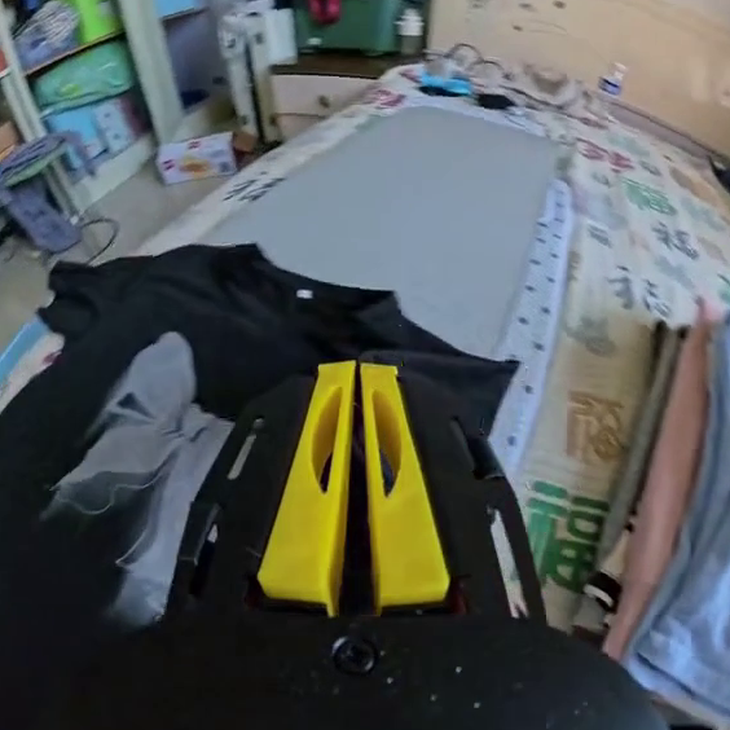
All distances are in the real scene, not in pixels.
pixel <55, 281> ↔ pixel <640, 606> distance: 973 mm.
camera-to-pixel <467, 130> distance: 978 mm.
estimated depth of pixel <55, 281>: 538 mm.
